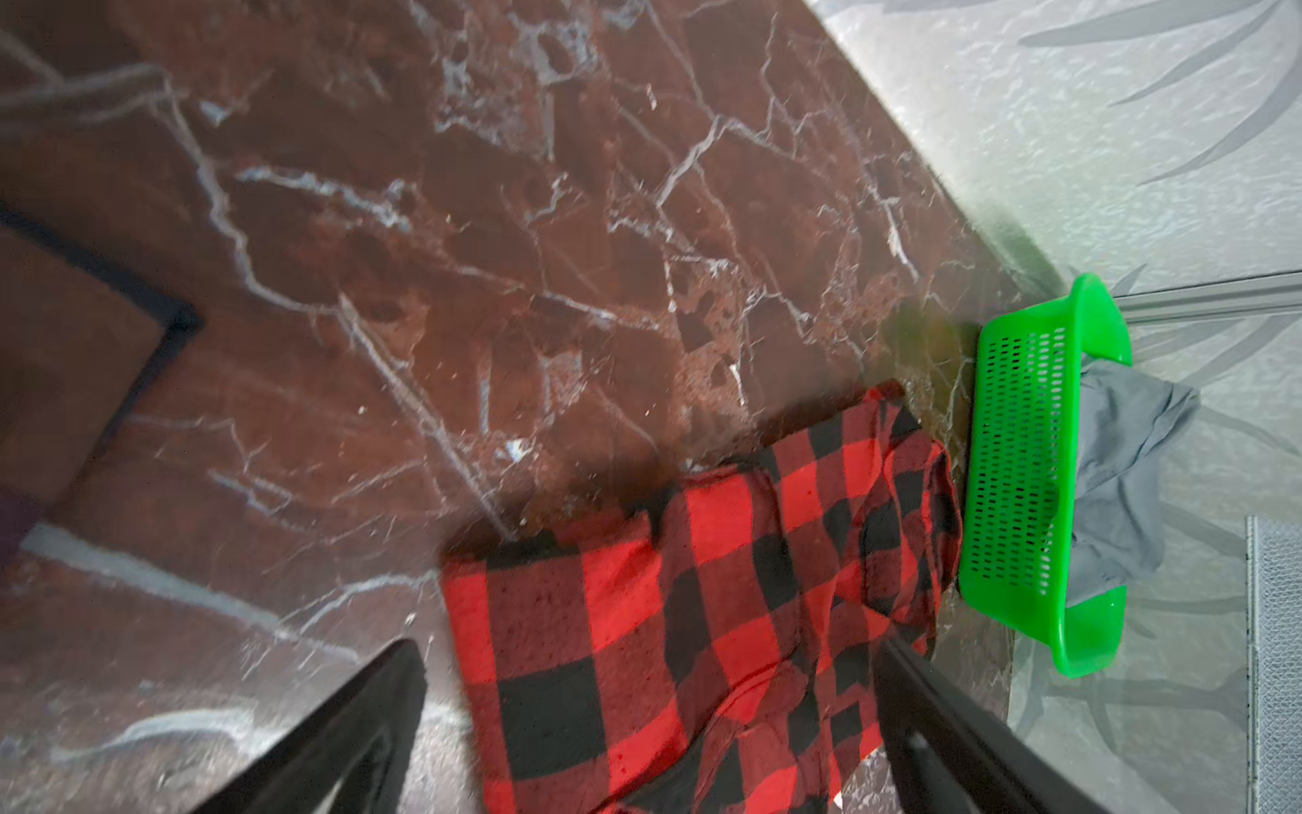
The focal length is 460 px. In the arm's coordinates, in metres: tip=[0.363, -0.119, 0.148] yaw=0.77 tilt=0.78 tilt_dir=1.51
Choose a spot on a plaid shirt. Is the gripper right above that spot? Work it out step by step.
Plaid shirt: at (666, 637)
Where the gripper would land: (460, 536)
Error right in the picture ~ 0.084 m
Error up in the picture ~ -0.048 m
Picture right, in the arm's axes = (cos(yaw), sin(yaw)) = (cos(0.77), sin(0.77)) = (0.718, 0.696)
Picture up, in the arm's axes = (-sin(yaw), cos(yaw)) = (-0.696, 0.718)
Move = error right * picture right + error up * picture up = 0.084 * (0.718, 0.696) + (-0.048) * (-0.696, 0.718) = (0.094, 0.024) m
Goal = tip + move = (0.363, -0.119) + (0.094, 0.024) = (0.457, -0.095) m
Length of the move = sqrt(0.094**2 + 0.024**2) = 0.097 m
Lined up (within 0.02 m)? 0.097 >= 0.02, so no
